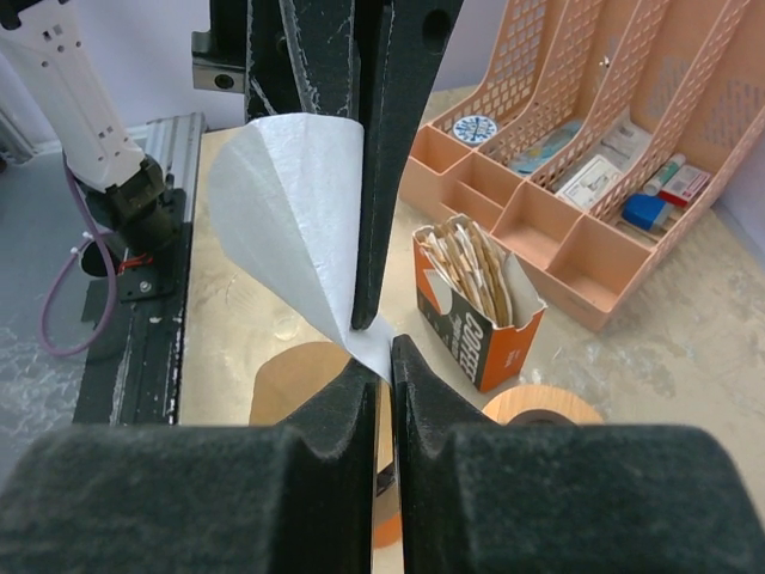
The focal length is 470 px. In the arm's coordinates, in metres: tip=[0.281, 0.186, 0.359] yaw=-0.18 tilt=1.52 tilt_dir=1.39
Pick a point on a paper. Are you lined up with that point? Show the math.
Paper: at (285, 179)
Where the gripper would land if it went straight down: (386, 343)
Gap right in the image ≈ -0.019 m
Gap up in the image ≈ 0.009 m
Image right, in the arm's axes = (cos(yaw), sin(yaw)) = (cos(-0.18), sin(-0.18)) = (0.984, -0.179)
Image up, in the arm's axes = (-sin(yaw), cos(yaw)) = (0.179, 0.984)
Move = gap right × image right + gap up × image up = -0.019 × (0.984, -0.179) + 0.009 × (0.179, 0.984) = (-0.017, 0.012) m
Target = tip + move = (0.281, 0.186) + (-0.017, 0.012) = (0.264, 0.198) m
Distance to move = √((-0.017)² + 0.012²) = 0.021 m
Lined up (within 0.02 m)? 0.021 ≥ 0.02, so no
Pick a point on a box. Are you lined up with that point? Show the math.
Box: at (490, 353)
Where the gripper would land if it went straight down: (386, 343)
Gap right in the image ≈ 0.075 m
Gap up in the image ≈ 0.131 m, after correcting for the viewing angle (in raw pixels, the point is below the landing spot)
Image right, in the arm's axes = (cos(yaw), sin(yaw)) = (cos(-0.18), sin(-0.18)) = (0.984, -0.179)
Image up, in the arm's axes = (-sin(yaw), cos(yaw)) = (0.179, 0.984)
Move = gap right × image right + gap up × image up = 0.075 × (0.984, -0.179) + 0.131 × (0.179, 0.984) = (0.097, 0.115) m
Target = tip + move = (0.281, 0.186) + (0.097, 0.115) = (0.378, 0.301) m
Distance to move = √(0.097² + 0.115²) = 0.150 m
Lined up (within 0.02 m)? 0.150 ≥ 0.02, so no
